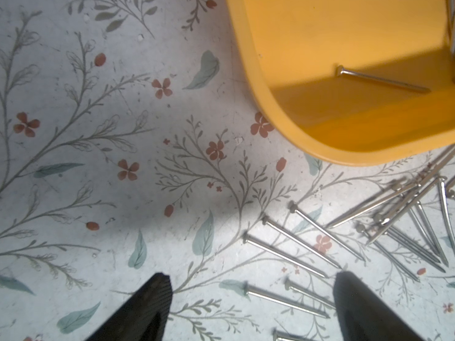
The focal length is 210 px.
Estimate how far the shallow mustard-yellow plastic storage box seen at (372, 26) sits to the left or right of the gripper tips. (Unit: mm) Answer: right 83 mm
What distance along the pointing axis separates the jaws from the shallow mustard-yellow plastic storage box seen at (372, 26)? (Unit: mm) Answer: approx. 102 mm
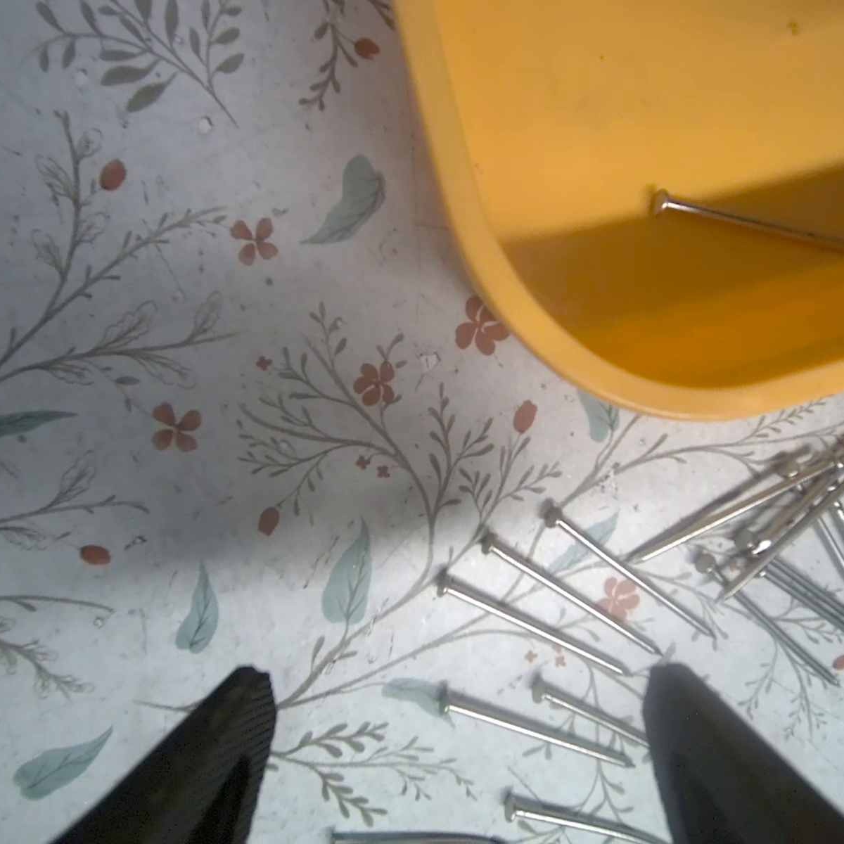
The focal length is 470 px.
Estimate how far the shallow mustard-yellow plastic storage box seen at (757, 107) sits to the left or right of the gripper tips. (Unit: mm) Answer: right 90 mm
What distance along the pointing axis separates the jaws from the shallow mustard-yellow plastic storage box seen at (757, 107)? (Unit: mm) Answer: approx. 102 mm
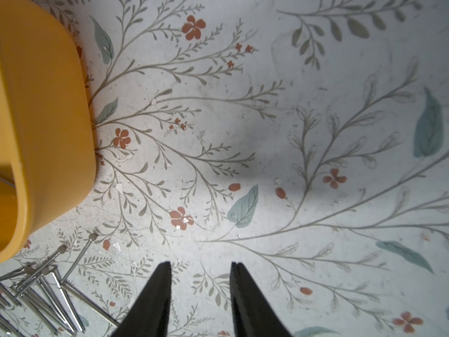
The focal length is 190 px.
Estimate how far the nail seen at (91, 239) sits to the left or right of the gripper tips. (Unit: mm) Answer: left 106 mm
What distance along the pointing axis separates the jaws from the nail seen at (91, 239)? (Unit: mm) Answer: approx. 67 mm
